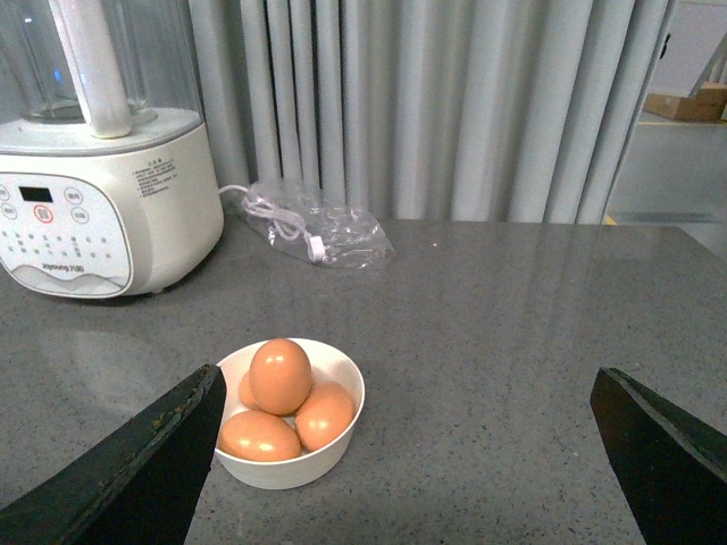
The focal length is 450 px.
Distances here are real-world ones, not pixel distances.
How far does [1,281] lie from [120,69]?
12.19 inches

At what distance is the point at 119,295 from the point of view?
0.506 meters

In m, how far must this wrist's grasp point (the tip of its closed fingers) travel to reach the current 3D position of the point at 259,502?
0.243

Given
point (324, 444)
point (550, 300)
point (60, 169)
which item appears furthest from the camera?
point (550, 300)

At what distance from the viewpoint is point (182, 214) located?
48.1 centimetres

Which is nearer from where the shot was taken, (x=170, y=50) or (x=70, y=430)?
(x=70, y=430)

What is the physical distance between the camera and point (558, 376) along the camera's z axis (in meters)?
0.398

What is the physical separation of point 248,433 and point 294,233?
36.3cm

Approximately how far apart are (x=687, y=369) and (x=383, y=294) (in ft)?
0.981

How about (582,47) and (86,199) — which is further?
(582,47)

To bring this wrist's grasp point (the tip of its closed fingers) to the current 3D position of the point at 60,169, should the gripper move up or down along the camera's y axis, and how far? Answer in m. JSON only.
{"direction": "up", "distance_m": 0.119}

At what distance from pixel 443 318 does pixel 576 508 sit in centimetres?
22.0

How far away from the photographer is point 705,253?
1.969ft

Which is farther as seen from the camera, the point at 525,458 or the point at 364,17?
the point at 364,17

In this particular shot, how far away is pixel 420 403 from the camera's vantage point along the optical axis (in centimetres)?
37.0

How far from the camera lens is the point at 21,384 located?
1.270 feet

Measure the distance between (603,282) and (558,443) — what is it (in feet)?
0.909

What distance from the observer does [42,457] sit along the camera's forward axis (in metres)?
0.324

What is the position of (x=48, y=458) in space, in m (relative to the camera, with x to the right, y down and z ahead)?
(-0.228, 0.130, 0.324)

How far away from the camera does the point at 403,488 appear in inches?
11.93

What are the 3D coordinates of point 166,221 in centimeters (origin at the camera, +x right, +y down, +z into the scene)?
(-20.3, -5.8, 46.3)

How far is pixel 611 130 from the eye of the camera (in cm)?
61.4

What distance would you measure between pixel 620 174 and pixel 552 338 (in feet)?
1.156

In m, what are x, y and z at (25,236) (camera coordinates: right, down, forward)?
(-0.329, -0.040, 0.436)

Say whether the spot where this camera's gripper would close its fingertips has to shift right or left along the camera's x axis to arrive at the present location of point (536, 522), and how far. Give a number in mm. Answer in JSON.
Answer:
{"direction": "right", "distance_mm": 101}

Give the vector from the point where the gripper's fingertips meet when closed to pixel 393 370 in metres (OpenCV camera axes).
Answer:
(0.018, 0.060, 0.303)

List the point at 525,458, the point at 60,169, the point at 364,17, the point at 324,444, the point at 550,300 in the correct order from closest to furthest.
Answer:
the point at 324,444, the point at 525,458, the point at 60,169, the point at 550,300, the point at 364,17
